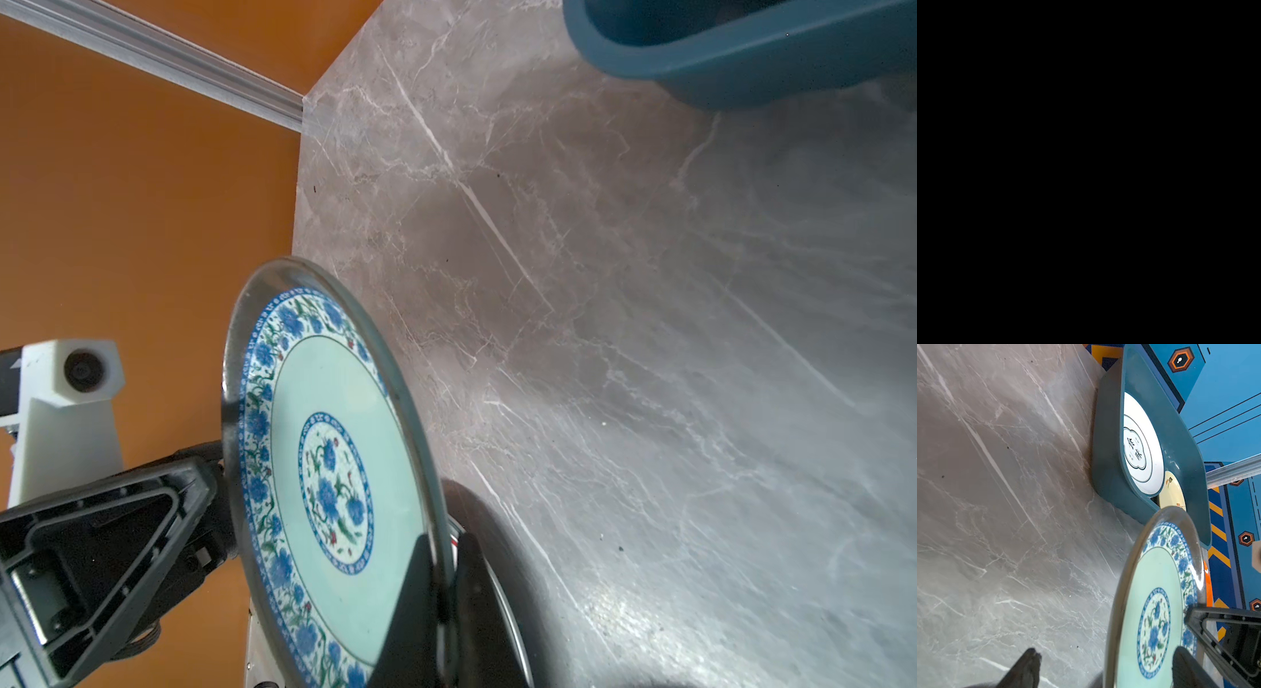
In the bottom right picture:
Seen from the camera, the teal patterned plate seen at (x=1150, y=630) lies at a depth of 139mm.
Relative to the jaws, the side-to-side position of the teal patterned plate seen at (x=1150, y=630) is 29mm right.
